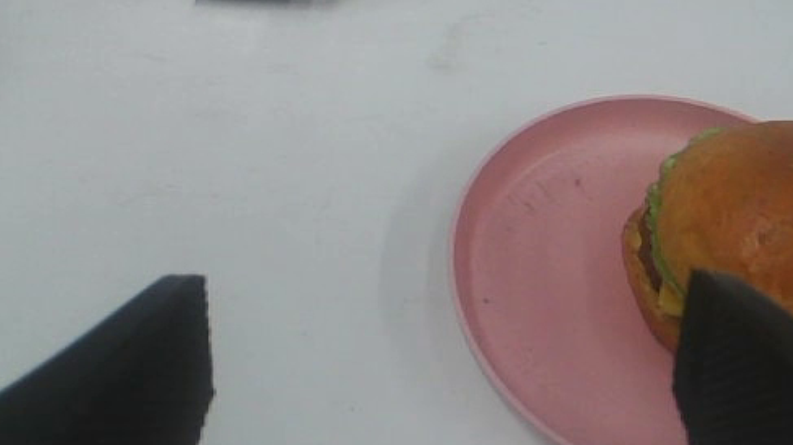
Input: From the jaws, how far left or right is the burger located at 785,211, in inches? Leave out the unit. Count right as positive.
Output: 5
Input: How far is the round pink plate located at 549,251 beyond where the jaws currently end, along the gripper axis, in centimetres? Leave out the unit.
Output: 26
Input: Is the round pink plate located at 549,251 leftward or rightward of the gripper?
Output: right
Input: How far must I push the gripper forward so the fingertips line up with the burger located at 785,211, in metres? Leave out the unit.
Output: 0.16
